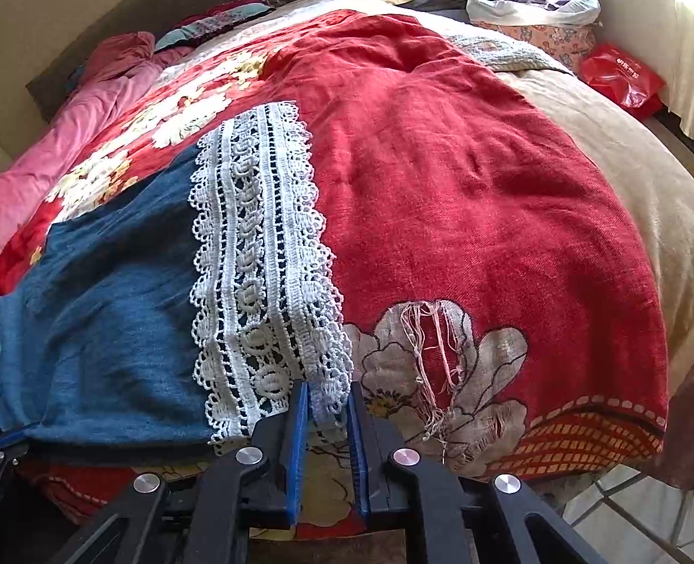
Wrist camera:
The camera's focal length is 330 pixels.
bed pixel = (464,181)
